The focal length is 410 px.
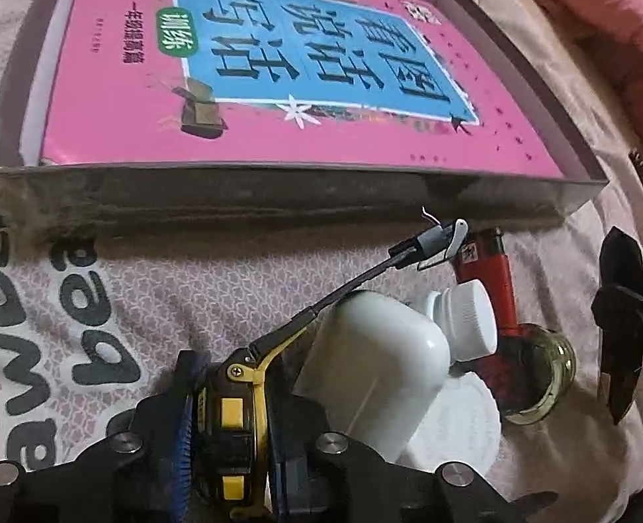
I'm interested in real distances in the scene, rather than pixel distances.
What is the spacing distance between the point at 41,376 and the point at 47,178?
59 millimetres

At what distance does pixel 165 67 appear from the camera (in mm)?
158

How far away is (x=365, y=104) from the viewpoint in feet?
0.625

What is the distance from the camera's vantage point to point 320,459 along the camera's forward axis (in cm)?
7.4

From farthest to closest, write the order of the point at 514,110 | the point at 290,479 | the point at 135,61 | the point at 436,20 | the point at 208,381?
the point at 436,20
the point at 514,110
the point at 135,61
the point at 208,381
the point at 290,479

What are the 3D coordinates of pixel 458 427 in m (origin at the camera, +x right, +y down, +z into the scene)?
(0.053, 0.059, 0.136)

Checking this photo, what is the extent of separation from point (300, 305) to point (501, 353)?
0.294 ft

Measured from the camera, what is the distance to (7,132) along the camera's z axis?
91 millimetres

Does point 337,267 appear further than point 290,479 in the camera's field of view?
Yes

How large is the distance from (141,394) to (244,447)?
4.6 centimetres

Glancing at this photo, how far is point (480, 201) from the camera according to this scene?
0.171 m

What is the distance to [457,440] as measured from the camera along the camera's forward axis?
5.23 inches

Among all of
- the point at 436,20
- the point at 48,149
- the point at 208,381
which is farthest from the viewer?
the point at 436,20

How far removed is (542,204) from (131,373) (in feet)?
0.690

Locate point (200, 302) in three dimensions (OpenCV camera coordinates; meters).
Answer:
(-0.039, 0.014, 0.128)

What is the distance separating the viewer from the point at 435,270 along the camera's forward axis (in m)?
0.172

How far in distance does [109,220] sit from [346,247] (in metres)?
0.087

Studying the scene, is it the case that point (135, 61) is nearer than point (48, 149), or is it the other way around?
point (48, 149)

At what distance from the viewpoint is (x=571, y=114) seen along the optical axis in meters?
0.333

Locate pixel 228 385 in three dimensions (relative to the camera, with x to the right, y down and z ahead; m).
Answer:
(-0.021, 0.030, 0.092)

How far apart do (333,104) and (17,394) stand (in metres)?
0.174

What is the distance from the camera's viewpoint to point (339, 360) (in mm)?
108

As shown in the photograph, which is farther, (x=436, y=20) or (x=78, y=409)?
(x=436, y=20)
